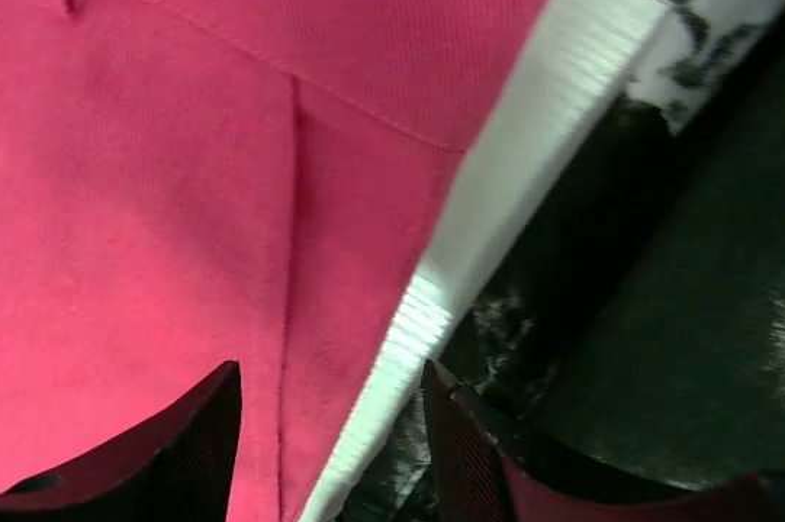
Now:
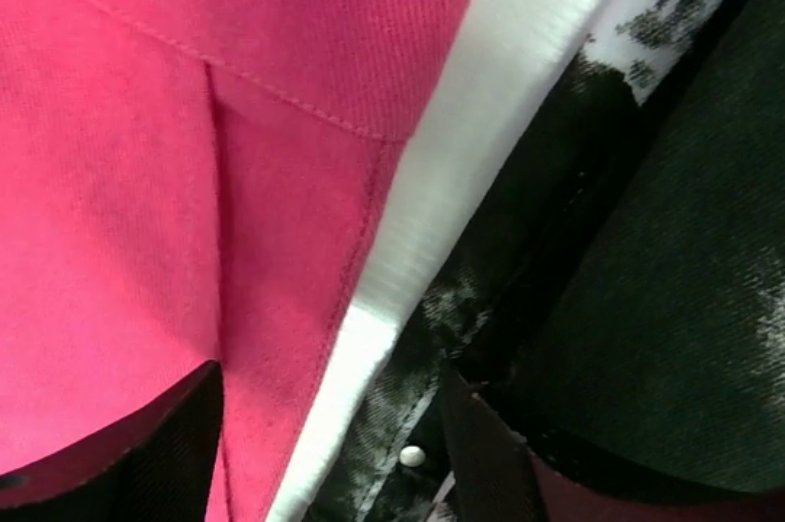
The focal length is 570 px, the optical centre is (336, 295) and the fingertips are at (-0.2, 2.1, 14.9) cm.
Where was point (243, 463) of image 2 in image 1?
[296, 438]
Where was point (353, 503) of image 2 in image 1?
[394, 487]
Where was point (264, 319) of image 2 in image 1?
[326, 306]
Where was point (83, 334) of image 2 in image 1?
[156, 315]
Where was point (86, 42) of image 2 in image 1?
[185, 55]
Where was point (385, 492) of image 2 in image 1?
[424, 479]
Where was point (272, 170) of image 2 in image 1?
[344, 172]
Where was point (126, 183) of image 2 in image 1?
[210, 180]
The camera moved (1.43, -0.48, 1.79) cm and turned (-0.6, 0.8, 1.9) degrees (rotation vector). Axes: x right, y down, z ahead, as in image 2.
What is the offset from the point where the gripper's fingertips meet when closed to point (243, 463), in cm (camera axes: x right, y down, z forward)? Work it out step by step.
Same point in image 1: (296, 438)
Lens distortion: small
Without the rotation = (296, 438) rotated by (0.6, -0.8, -1.9) degrees = (293, 433)
Shift in x = 293 - 243 = 50 px
Pixels from centre = 293 - 336 = -43 px
Depth = (focal length * move right - pixels from centre * move ahead) / shift = (570 * 1.43 - (-43) * 1.79) / 50 = (815.1 - (-76.97)) / 50 = 892.07 / 50 = 17.8 cm
Right of the camera = (x - centre x) * depth / focal length = (243 - 336) * 17.8 / 570 = -2.9 cm
Down from the camera = (y - centre y) * depth / focal length = (463 - 295) * 17.8 / 570 = 5.2 cm
From the fingertips = (right, down, depth) - fingertips = (-2.9, 5.2, 17.8) - (-0.2, 2.1, 14.9) = (-2.7, 3.1, 2.9) cm
Is that point where the fingertips would close? no
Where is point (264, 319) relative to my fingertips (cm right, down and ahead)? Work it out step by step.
Same point in image 1: (326, 306)
Lens distortion: small
Without the rotation = (326, 306) rotated by (0.6, -0.8, -1.9) degrees = (318, 300)
Shift in x = 318 - 264 = 54 px
Pixels from centre = 318 - 336 = -18 px
Depth = (focal length * move right - pixels from centre * move ahead) / shift = (570 * 1.43 - (-18) * 1.79) / 54 = (815.1 - (-32.22)) / 54 = 847.32 / 54 = 15.7 cm
Right of the camera = (x - centre x) * depth / focal length = (264 - 336) * 15.7 / 570 = -2.0 cm
Down from the camera = (y - centre y) * depth / focal length = (319 - 295) * 15.7 / 570 = 0.7 cm
From the fingertips = (right, down, depth) - fingertips = (-2.0, 0.7, 15.7) - (-0.2, 2.1, 14.9) = (-1.8, -1.4, 0.8) cm
Is that point where the fingertips would close? no
